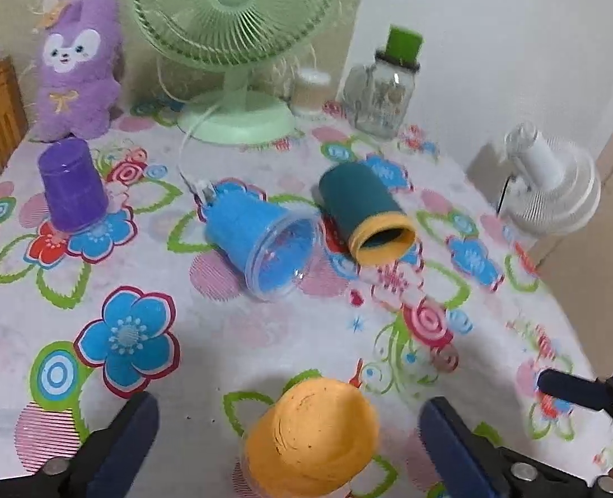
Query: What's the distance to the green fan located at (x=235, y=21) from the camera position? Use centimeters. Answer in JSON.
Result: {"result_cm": 28.9}
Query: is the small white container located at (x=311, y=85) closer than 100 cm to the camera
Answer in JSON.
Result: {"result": true}
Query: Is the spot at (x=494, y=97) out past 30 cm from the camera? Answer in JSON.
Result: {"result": true}
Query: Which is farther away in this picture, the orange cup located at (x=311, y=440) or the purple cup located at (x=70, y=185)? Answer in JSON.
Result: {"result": "purple cup"}
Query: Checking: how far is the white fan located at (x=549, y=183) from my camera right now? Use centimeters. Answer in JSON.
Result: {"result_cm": 66.2}
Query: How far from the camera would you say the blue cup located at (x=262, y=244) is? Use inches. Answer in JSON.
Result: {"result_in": 9.5}
